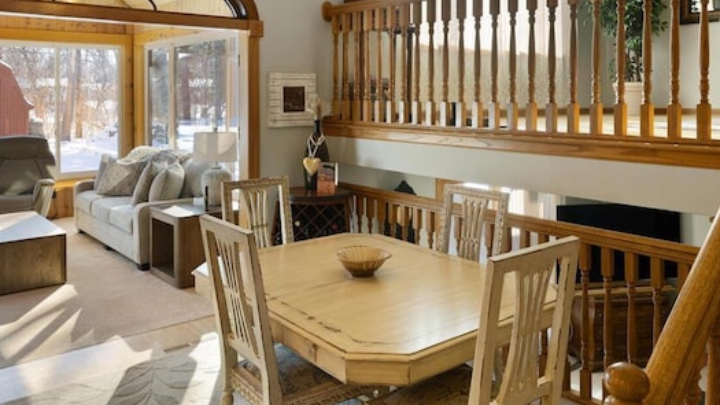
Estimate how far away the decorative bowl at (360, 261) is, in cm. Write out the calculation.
Endpoints: (336, 255), (391, 255)
True size ≈ 23.6 cm
Size in the image = 391 − 336 = 55 px
Focal length ≈ 610 px
Distance = focal length × true size / size in the image = 610 × 23.6 / 55 = 261.7 cm
